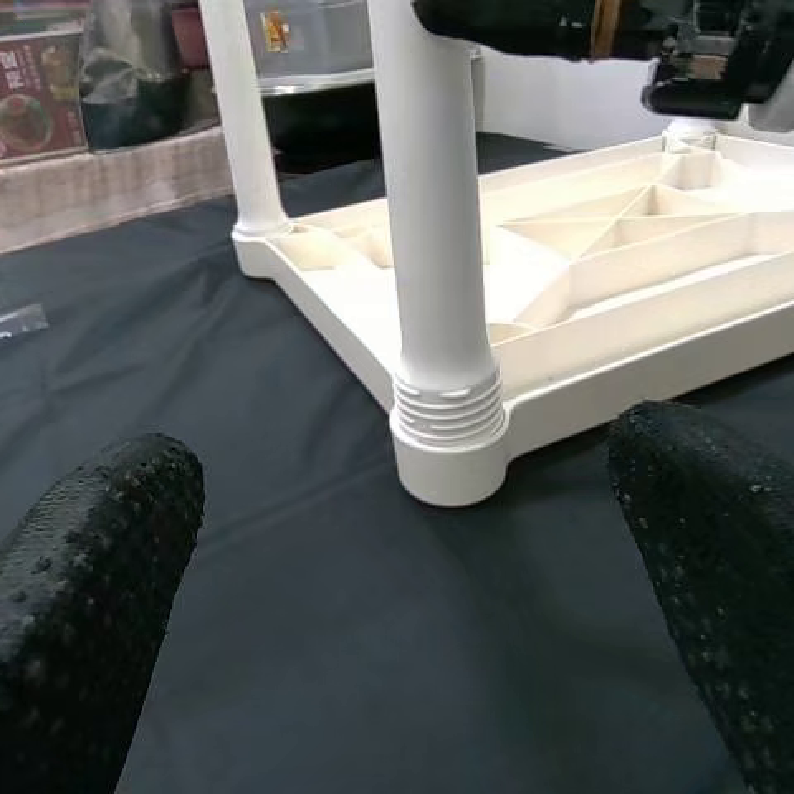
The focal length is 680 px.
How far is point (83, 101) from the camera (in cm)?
105.1
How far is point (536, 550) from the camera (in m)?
0.263
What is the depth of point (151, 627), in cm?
8.0
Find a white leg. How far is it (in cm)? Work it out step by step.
Location: (447, 417)
Edge pixels: (429, 34), (453, 505)
Apparent size = sqrt((453 - 429)**2 + (505 - 34)**2) = 472 px
Real size ~ 17.6 cm
Distance from the camera = focal length * real size / apparent size = 680 * 17.6 / 472 = 25.4 cm
